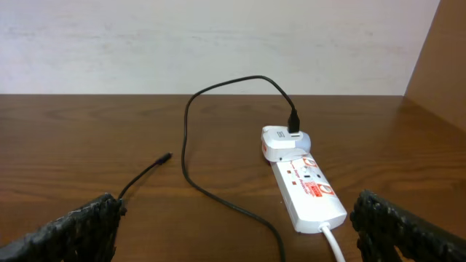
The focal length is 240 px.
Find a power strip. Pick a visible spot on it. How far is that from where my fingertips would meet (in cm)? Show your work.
Where the fingertips would meet: at (230, 216), depth ≈ 9.5 cm
Power strip: at (314, 207), depth ≈ 27.4 cm
Forward = object depth − fingertip depth = 27.4 − 9.5 = 17.9 cm
Right of the fingertips ≈ 9.8 cm
Down from the fingertips ≈ 5.5 cm
Total distance = √(forward² + right² + down²) = √(17.9² + 9.8² + 5.5²) = 21.1 cm
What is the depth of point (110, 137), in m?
0.443
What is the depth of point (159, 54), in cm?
54.7
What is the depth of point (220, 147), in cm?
41.5
